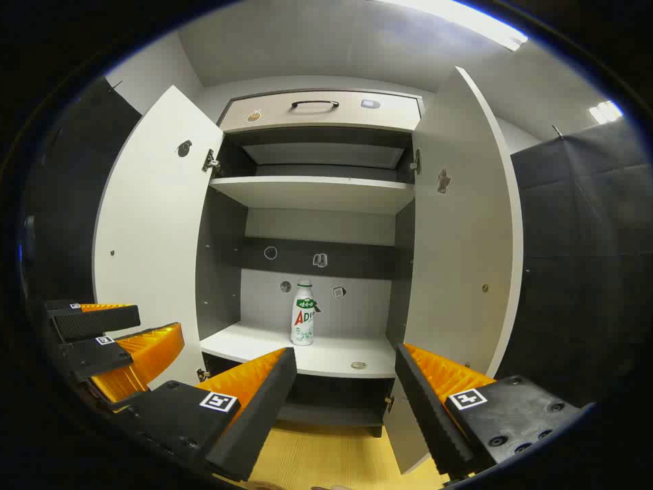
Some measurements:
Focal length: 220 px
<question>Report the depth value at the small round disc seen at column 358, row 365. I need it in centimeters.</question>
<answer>Around 41.7 centimeters.</answer>
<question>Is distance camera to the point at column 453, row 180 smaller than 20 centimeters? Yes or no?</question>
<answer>No.</answer>
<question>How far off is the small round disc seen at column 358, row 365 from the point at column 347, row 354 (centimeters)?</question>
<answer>It comes to 6.4 centimeters.</answer>
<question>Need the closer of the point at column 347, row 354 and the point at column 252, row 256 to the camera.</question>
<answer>Looks like the point at column 347, row 354.</answer>
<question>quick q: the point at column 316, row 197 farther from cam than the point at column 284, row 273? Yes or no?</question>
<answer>No.</answer>
